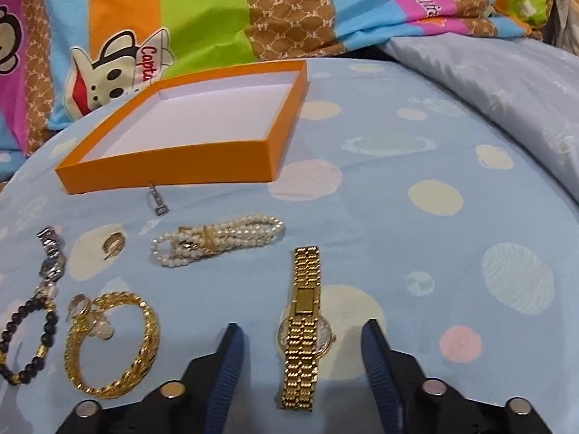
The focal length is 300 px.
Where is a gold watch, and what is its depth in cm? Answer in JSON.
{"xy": [299, 332], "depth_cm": 12.1}
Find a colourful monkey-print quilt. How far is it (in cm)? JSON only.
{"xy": [128, 28], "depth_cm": 33.0}
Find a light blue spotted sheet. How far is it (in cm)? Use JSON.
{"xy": [443, 233], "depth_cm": 15.3}
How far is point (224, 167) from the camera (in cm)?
18.6
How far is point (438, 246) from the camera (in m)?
0.15
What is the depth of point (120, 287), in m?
0.15
